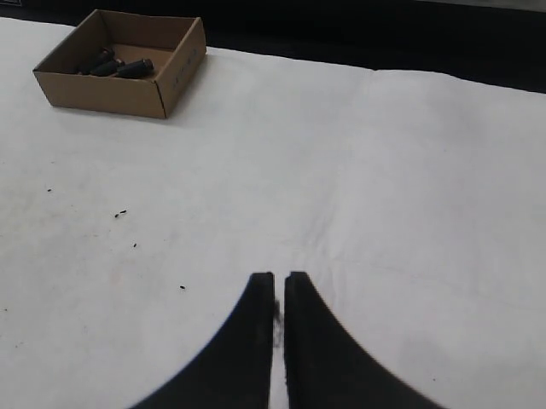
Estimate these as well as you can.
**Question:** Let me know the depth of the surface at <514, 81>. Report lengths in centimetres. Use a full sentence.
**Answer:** The distance from the camera to the surface at <514, 81> is 51.1 centimetres.

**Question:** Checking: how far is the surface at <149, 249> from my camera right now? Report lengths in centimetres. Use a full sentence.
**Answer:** The camera sees the surface at <149, 249> at a depth of 35.4 centimetres.

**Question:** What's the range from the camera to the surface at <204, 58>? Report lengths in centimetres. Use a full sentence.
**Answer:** The depth of the surface at <204, 58> is 52.9 centimetres.

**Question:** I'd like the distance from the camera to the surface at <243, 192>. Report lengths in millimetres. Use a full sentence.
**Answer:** The distance from the camera to the surface at <243, 192> is 386 millimetres.

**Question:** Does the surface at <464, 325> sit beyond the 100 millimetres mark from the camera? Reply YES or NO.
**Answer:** YES

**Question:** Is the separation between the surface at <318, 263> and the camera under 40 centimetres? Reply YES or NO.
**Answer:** YES

